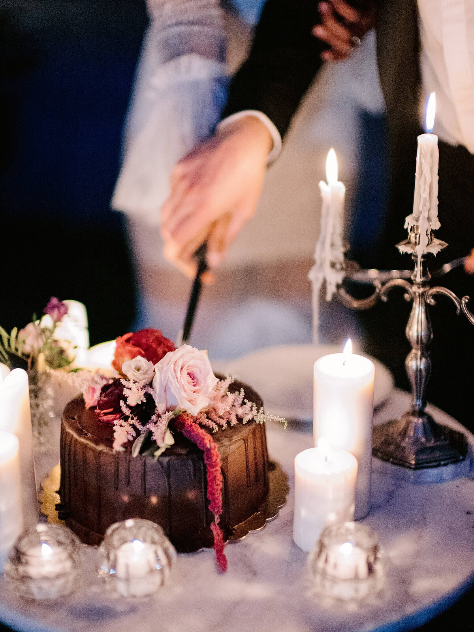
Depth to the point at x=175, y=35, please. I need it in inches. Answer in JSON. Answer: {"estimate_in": 51.6}
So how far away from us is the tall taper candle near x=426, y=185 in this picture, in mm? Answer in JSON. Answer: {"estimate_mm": 1046}
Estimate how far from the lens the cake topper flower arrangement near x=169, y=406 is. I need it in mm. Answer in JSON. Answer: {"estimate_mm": 1014}
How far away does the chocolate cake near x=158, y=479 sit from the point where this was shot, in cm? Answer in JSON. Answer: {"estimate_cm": 100.1}
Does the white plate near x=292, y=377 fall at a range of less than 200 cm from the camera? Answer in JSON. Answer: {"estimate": true}
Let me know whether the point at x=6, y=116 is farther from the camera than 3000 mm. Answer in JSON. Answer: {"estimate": false}
